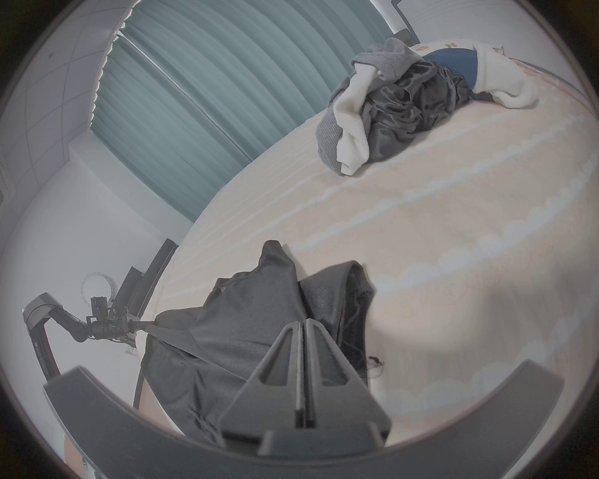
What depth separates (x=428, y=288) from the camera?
0.285ft

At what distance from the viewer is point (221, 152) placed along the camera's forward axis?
1.49m

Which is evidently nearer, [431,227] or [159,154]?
[431,227]

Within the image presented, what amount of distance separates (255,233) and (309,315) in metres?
0.21

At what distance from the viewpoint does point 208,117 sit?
47.58 inches

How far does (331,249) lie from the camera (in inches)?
6.35

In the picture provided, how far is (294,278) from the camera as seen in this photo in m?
0.15

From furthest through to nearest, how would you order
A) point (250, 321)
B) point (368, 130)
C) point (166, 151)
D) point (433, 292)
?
point (166, 151) > point (368, 130) > point (250, 321) > point (433, 292)

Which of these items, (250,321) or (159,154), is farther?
(159,154)

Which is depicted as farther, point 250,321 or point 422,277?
point 250,321

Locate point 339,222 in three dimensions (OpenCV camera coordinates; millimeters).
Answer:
(46, -19, 177)

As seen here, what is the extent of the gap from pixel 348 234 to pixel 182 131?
209.1cm

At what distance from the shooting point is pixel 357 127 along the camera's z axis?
175 millimetres

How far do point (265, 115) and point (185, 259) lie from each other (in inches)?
52.64

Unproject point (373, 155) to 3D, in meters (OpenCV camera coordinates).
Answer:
(0.102, -0.115, 0.195)

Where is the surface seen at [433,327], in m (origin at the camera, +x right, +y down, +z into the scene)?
(0.080, 0.052, 0.072)

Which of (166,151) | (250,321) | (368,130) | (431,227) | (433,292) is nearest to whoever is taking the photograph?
(433,292)

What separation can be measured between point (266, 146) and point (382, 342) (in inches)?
66.85

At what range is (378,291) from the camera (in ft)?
0.36

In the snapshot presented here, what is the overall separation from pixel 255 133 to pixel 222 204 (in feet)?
3.20

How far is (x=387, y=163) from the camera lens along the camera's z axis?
0.608 ft

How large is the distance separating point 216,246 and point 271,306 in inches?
12.86

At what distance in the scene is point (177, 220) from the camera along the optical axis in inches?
86.69
